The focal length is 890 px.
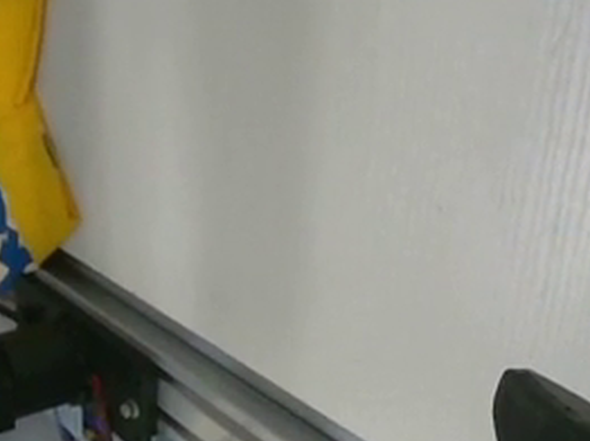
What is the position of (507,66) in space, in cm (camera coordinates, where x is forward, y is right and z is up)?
(32.6, 7.7, 5.6)

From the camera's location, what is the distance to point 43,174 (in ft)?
2.06

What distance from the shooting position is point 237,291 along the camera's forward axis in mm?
482

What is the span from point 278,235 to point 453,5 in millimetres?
153

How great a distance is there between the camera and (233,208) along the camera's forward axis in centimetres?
47.1

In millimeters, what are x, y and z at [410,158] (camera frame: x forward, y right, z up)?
(368, 47, 25)

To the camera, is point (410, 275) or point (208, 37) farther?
point (208, 37)

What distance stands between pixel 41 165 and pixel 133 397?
18.1 cm

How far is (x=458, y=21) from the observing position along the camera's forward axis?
33.9 cm

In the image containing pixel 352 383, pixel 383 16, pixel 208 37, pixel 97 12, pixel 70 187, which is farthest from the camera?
pixel 70 187

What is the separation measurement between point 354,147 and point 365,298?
0.227 ft

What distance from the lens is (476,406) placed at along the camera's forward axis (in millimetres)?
365

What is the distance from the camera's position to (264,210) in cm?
44.9

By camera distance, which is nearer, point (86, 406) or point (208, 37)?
point (208, 37)

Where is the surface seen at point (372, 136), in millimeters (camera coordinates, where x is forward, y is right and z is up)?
(383, 33, 36)

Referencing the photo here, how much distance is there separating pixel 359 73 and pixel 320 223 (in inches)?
2.98

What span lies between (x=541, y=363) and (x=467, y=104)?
0.10m

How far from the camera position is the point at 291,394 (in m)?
0.46

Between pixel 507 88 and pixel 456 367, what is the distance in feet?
0.39

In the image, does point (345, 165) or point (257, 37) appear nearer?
point (345, 165)

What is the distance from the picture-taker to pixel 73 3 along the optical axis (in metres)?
0.56

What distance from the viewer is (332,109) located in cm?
39.9

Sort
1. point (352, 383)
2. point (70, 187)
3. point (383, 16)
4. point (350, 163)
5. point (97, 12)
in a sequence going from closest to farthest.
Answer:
1. point (383, 16)
2. point (350, 163)
3. point (352, 383)
4. point (97, 12)
5. point (70, 187)
